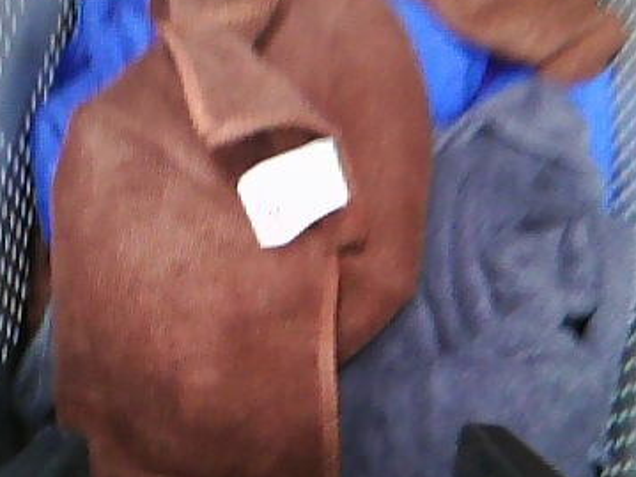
[request] Sorting detections by x ascending, would the grey-purple cloth seen at (502, 336) come after or before an object sitting exactly at the image centre?
[reply] after
[request] When adding a border on one side to centre the grey-purple cloth seen at (502, 336), which side gets the border, right or left?
[reply] right
